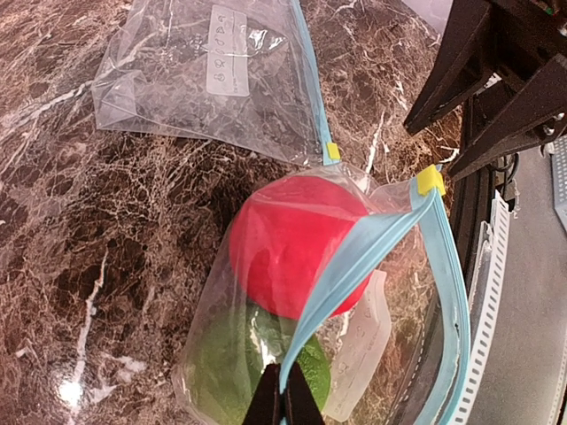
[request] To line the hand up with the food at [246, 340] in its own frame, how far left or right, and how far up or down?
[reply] left: 1.6 cm, then down: 2.0 cm
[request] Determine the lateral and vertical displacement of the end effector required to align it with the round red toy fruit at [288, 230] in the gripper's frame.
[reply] right: 0.3 cm, then up: 2.8 cm
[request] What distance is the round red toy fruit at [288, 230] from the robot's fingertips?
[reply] ~6.0 cm
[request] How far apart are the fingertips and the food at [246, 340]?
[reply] ~4.3 cm
